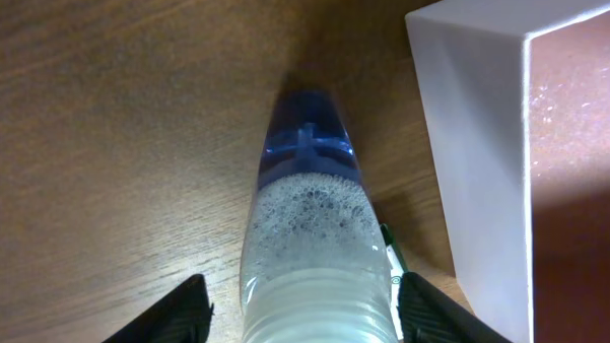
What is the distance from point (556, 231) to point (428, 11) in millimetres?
177

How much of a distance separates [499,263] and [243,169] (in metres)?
0.140

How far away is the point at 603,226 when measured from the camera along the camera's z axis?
0.215m

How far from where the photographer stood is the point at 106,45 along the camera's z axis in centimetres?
16.7

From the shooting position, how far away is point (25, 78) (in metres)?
0.175

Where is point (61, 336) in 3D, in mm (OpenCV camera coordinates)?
(-203, 137, 272)

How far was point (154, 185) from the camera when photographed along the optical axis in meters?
0.205

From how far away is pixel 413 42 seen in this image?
0.516 ft

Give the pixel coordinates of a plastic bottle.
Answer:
(307,234)

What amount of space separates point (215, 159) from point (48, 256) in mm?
149

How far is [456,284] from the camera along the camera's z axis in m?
0.244

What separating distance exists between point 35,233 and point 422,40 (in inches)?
10.52

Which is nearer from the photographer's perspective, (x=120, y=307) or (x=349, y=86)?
(x=349, y=86)

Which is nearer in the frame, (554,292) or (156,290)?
(554,292)

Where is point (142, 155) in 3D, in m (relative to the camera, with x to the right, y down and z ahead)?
(-0.096, -0.009, 0.195)

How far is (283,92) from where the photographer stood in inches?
6.99

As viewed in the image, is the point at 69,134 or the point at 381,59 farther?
the point at 69,134

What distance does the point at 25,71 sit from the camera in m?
0.173
